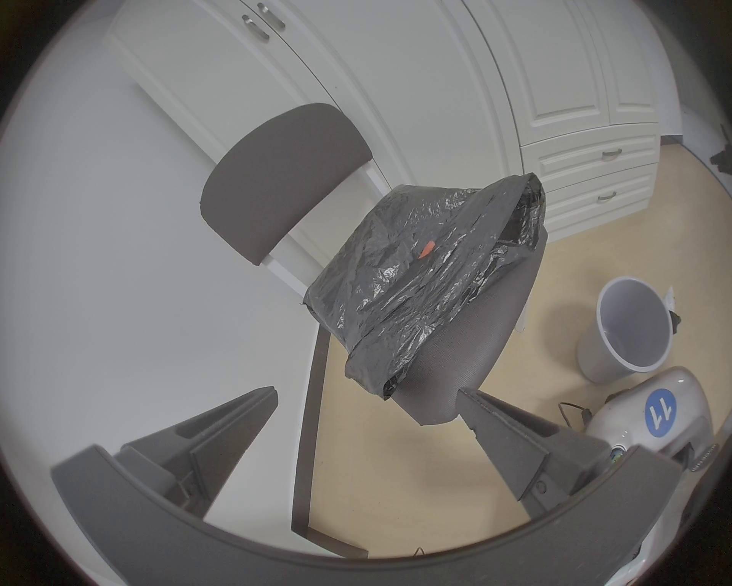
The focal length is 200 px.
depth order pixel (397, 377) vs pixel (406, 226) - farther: pixel (406, 226)
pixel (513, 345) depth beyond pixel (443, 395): 32.7 centimeters
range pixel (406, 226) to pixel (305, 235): 46.4 centimeters
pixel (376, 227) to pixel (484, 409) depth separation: 31.7 centimeters
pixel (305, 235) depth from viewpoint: 69.4 centimeters
